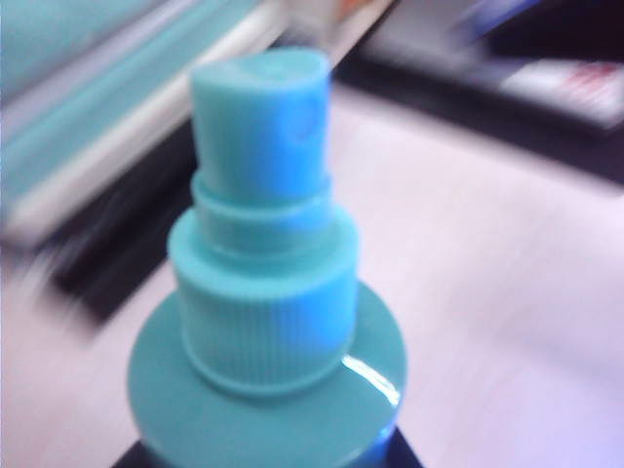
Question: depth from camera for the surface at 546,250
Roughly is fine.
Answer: About 303 mm

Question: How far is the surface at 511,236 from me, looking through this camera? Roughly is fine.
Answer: About 307 mm

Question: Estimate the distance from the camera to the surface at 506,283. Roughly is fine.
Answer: About 285 mm

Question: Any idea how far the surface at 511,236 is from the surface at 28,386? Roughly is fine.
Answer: About 303 mm

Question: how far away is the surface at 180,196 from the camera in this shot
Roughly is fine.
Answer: About 292 mm

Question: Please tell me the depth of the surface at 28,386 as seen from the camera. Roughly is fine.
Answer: About 228 mm

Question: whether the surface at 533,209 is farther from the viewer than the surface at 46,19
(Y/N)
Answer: Y

